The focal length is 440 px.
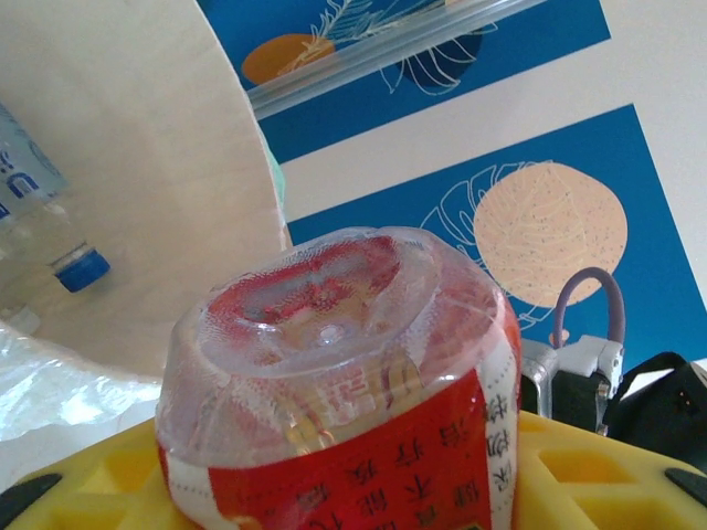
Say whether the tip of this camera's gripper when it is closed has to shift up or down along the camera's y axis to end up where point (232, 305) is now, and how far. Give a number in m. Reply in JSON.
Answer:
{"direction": "up", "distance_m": 0.027}

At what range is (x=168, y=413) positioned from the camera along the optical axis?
65 millimetres

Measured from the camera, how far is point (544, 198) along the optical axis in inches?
28.27

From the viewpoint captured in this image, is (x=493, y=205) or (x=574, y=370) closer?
(x=574, y=370)

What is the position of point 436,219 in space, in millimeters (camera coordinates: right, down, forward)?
(144, -79, 758)

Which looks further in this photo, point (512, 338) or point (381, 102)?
point (381, 102)

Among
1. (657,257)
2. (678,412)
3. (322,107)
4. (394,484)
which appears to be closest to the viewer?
(394,484)

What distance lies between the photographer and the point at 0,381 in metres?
0.113

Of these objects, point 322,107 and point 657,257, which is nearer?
point 657,257

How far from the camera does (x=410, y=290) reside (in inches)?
2.92

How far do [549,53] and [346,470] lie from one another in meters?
0.818

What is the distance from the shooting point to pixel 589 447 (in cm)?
7.0

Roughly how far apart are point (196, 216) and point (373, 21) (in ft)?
1.790

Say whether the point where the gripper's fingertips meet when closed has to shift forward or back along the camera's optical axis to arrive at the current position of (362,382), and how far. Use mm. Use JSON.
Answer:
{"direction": "back", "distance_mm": 35}

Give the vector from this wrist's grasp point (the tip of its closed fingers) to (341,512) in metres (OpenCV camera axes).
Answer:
(-0.003, -0.002, -0.037)

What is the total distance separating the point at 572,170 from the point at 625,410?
0.583 m

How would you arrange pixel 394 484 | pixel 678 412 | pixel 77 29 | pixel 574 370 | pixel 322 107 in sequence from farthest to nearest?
pixel 322 107, pixel 77 29, pixel 678 412, pixel 574 370, pixel 394 484

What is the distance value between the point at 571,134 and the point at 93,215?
27.30 inches

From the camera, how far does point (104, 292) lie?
0.322 meters

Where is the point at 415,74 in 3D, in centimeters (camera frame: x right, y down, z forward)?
(10.9, -33.4, 76.1)

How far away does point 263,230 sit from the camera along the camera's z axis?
0.302 metres

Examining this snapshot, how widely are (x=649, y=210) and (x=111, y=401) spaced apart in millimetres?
783

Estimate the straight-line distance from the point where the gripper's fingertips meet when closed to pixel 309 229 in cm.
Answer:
72.6

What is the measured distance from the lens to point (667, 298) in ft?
2.230

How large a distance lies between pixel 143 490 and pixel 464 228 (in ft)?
2.382

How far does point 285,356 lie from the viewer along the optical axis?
0.068 metres

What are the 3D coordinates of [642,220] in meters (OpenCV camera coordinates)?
(0.460, -0.070, 0.686)
